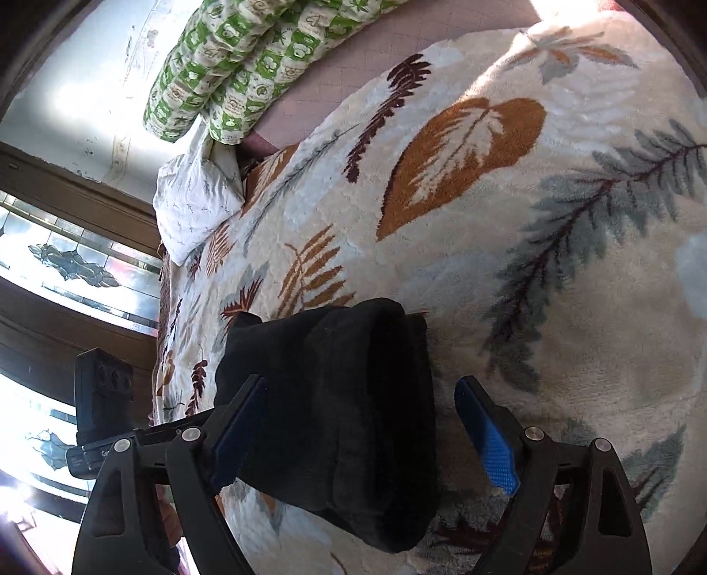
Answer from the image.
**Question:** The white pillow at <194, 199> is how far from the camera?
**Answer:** 453mm

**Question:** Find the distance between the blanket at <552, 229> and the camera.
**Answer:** 114mm

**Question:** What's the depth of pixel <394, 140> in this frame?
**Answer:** 224mm

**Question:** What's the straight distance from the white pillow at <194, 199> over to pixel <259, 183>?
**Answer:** 152mm

